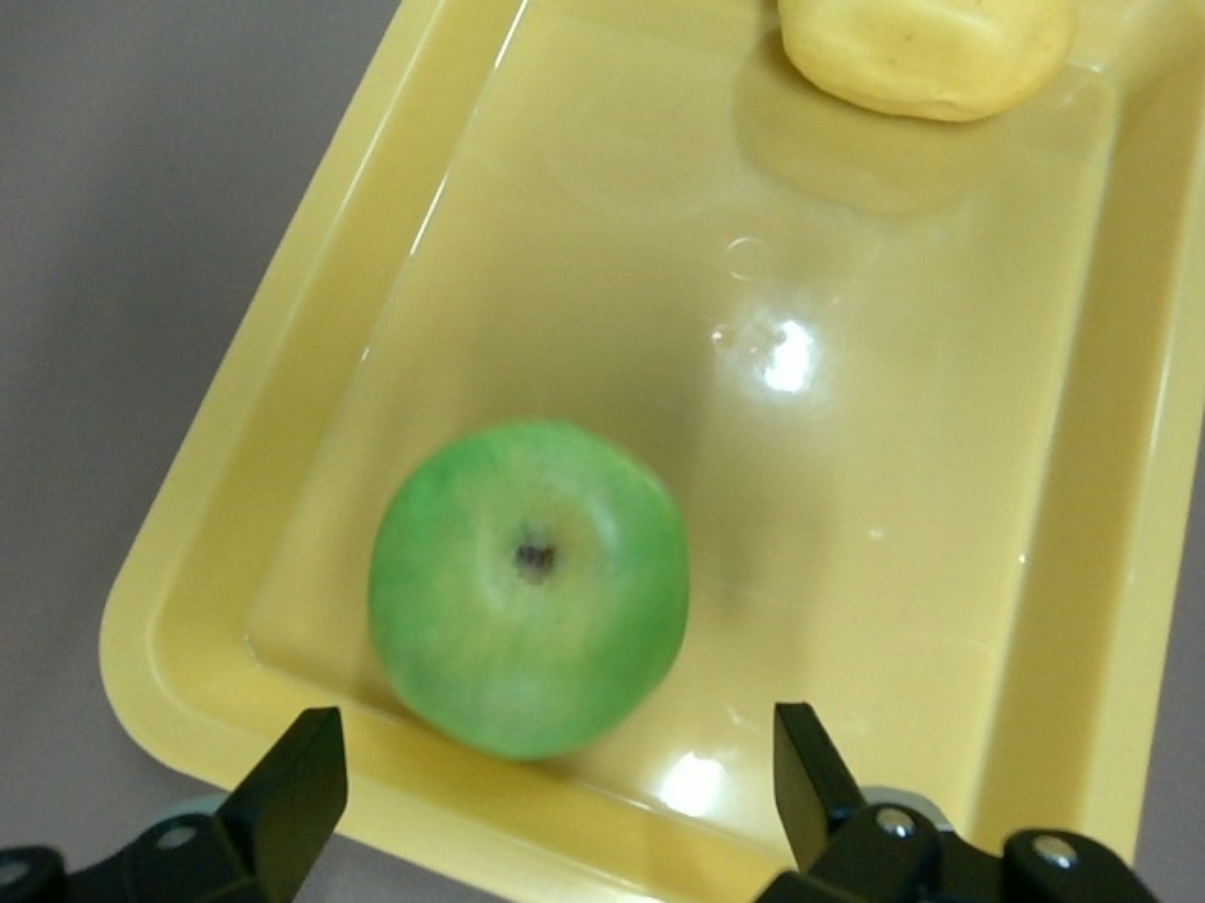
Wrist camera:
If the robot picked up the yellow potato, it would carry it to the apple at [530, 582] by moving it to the left in the frame.
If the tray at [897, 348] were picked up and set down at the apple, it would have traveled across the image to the left.
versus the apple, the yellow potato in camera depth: farther
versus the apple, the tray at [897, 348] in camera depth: farther
